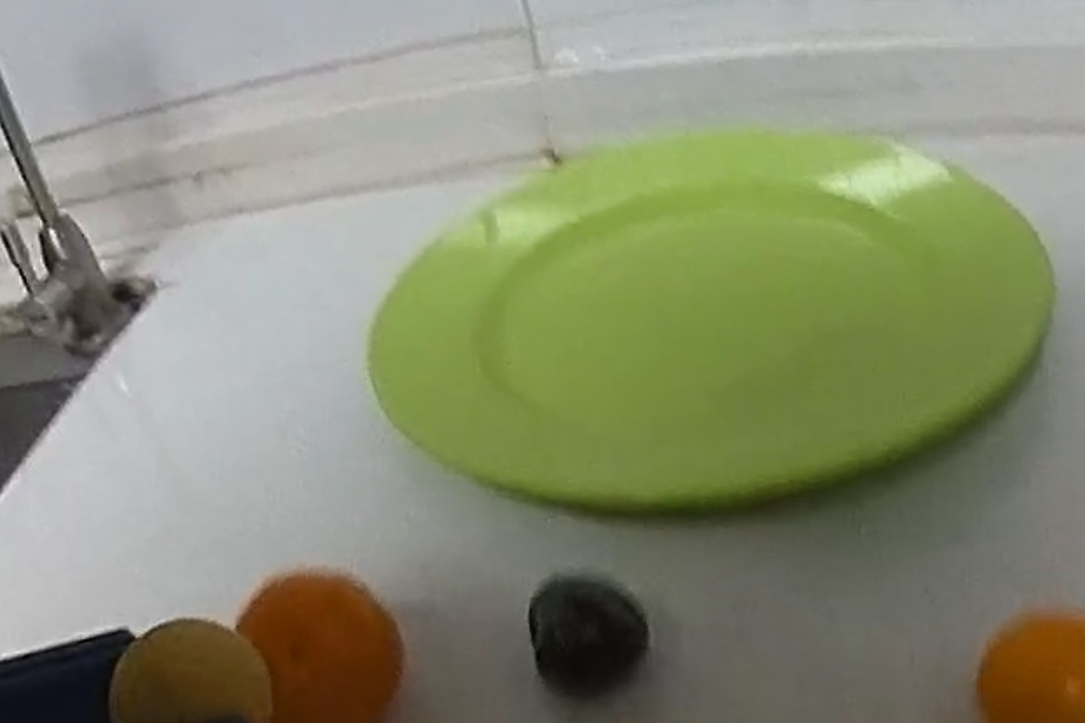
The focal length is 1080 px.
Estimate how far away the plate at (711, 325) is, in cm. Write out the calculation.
True size ≈ 21.5 cm
Opposite edges: (365, 347), (1055, 294)
Apparent size = √((1055 − 365)² + (347 − 294)²) = 692 px
Distance from the camera = focal length × true size / apparent size = 1080 × 21.5 / 692 = 33.6 cm
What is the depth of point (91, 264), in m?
0.444
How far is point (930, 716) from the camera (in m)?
0.224
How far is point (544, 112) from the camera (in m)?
0.456
